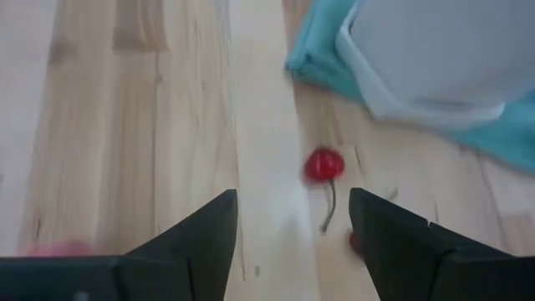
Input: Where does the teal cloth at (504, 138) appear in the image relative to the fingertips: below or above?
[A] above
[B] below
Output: A
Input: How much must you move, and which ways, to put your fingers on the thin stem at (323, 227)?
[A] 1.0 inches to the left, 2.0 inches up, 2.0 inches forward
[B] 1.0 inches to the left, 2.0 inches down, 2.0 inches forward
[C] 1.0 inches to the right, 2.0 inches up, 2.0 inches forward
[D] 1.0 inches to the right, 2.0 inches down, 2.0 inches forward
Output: D
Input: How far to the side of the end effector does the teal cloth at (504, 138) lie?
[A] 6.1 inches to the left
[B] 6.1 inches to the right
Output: B
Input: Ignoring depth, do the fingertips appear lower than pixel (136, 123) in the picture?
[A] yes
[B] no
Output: A
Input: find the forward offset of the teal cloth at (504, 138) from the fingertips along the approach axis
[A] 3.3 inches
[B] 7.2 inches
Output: A
